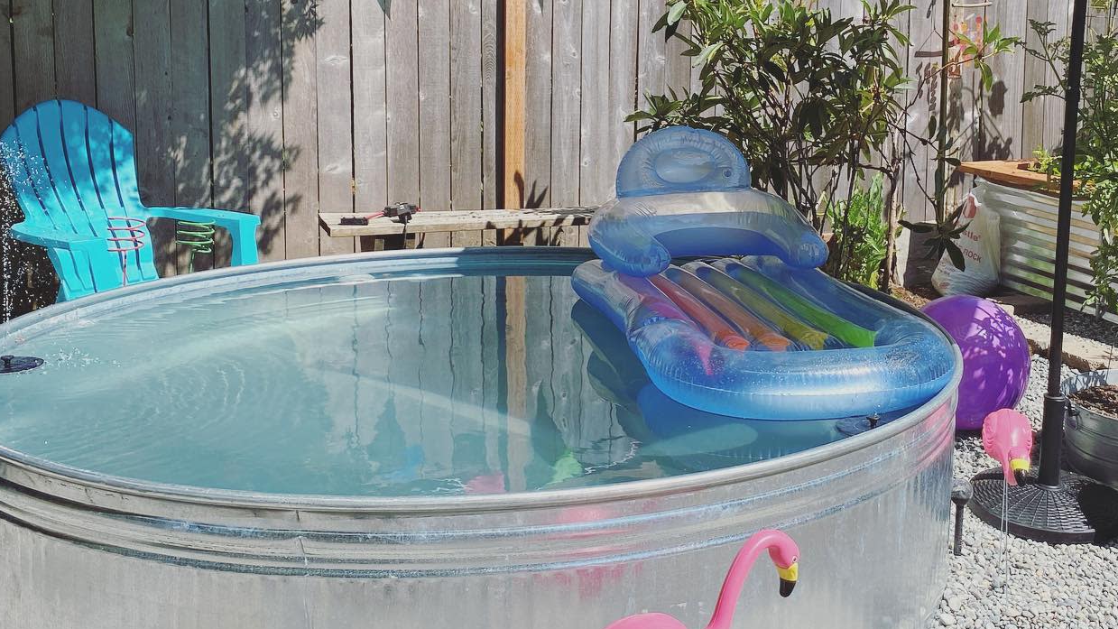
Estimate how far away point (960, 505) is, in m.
3.283
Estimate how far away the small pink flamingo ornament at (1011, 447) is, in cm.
310.4
